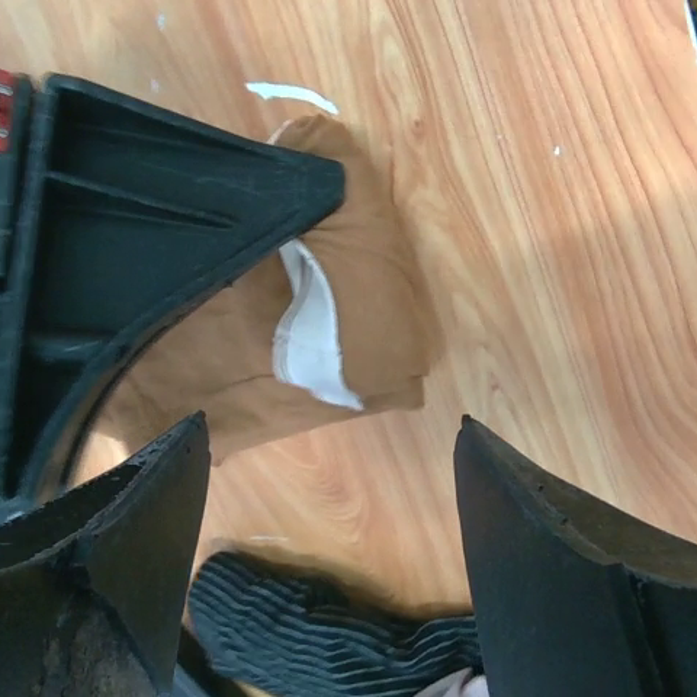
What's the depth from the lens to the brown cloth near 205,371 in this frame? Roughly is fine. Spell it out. Twenty-six centimetres
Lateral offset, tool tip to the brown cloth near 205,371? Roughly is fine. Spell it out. Five centimetres left
